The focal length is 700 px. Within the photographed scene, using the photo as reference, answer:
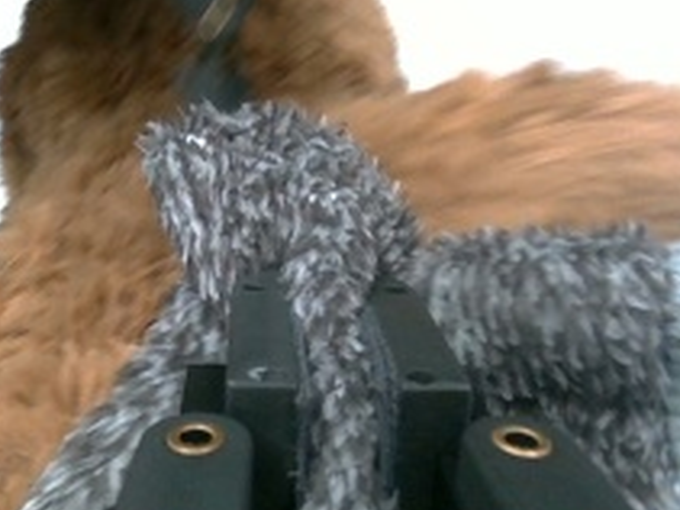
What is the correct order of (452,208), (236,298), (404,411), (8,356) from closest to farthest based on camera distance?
(404,411) → (236,298) → (8,356) → (452,208)

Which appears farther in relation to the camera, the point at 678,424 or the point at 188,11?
the point at 188,11

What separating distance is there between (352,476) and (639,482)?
38 millimetres

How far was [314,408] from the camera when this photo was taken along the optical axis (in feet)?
0.274

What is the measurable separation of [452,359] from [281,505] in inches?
0.99

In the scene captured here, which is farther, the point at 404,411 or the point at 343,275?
the point at 343,275

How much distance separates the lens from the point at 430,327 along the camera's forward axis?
0.290 ft

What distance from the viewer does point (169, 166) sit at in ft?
0.413

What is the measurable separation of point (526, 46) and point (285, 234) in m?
0.263

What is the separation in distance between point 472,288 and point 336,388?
0.027 metres

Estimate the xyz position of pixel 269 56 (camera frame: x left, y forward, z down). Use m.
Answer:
(0.019, 0.182, -0.051)

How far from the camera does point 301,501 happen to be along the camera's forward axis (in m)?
0.077

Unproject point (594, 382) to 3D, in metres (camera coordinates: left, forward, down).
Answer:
(-0.032, 0.094, 0.016)

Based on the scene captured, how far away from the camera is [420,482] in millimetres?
78

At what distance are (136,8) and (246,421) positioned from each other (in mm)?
143

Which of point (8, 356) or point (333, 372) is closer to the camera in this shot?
point (333, 372)

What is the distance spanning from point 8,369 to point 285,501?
7.3 cm

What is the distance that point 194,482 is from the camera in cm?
6.3

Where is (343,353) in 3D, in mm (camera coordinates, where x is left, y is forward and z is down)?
(0, 89, 13)

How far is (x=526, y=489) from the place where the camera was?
6.5 cm

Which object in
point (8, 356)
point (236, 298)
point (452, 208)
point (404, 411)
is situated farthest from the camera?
point (452, 208)

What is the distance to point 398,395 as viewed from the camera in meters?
0.076

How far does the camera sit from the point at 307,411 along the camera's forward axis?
0.083m
